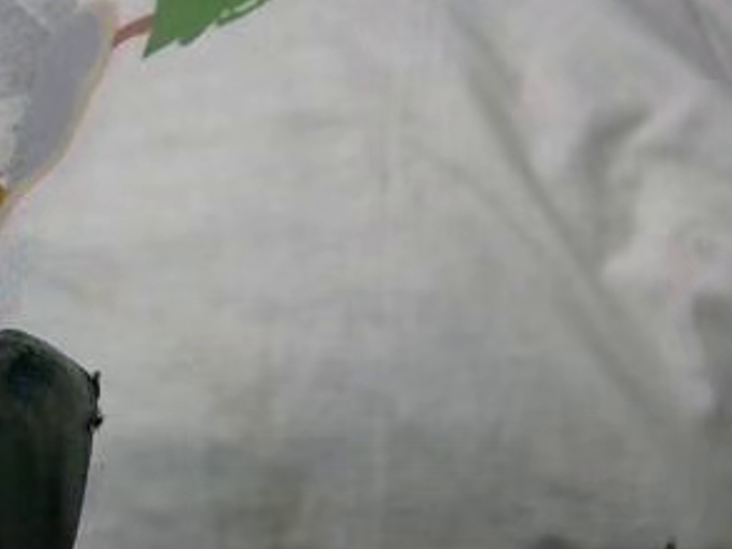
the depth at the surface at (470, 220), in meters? ~0.258 m
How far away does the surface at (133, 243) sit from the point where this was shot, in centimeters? ~26.7 cm
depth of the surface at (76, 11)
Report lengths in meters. ~0.394 m
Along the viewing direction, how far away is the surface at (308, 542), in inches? ~9.6 in
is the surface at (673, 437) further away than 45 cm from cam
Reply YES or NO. NO
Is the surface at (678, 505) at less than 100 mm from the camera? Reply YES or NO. NO
